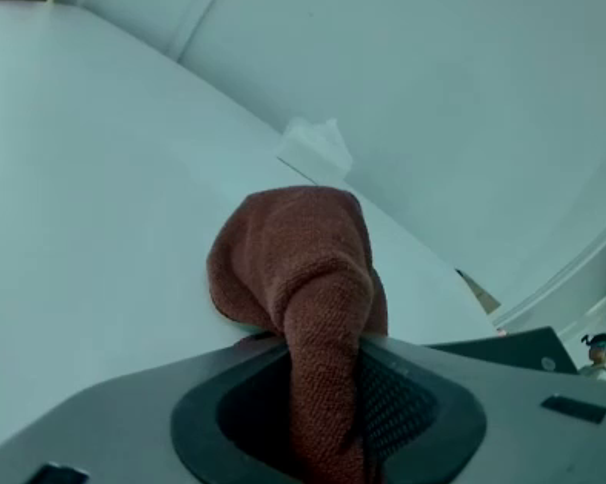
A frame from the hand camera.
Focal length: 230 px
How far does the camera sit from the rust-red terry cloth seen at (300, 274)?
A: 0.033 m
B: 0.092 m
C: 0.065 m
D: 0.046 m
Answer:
B
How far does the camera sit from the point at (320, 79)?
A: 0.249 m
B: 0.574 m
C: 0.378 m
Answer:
C
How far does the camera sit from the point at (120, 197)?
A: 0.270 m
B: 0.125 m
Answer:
B
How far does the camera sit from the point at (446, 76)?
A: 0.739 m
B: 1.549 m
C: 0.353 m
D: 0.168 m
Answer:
C
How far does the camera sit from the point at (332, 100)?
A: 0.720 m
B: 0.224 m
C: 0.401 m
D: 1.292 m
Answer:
C
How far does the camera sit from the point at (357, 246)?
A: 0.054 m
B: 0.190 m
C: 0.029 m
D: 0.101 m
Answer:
D
